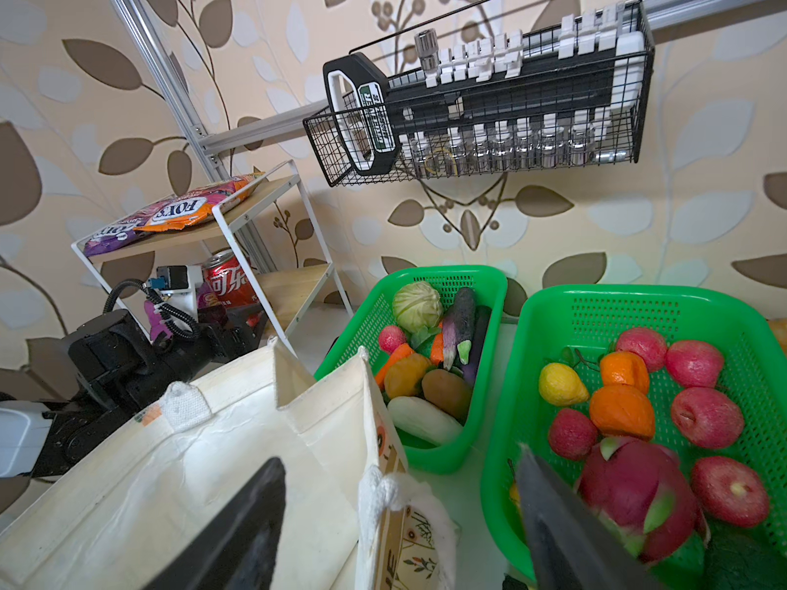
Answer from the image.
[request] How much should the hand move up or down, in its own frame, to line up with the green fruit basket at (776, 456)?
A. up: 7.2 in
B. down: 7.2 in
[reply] B
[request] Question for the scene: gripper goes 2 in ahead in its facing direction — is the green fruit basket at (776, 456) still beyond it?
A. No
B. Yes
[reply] B
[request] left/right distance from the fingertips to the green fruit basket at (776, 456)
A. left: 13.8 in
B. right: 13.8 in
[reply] B
